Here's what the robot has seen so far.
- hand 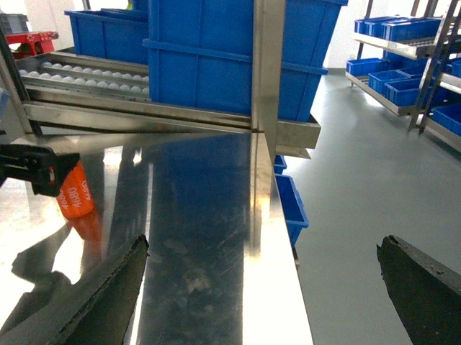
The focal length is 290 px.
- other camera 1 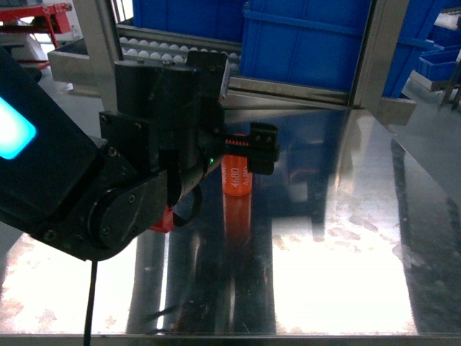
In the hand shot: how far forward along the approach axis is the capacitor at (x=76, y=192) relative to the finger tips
I'd say 27.3 cm.
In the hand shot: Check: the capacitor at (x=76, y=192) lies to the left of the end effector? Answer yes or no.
yes
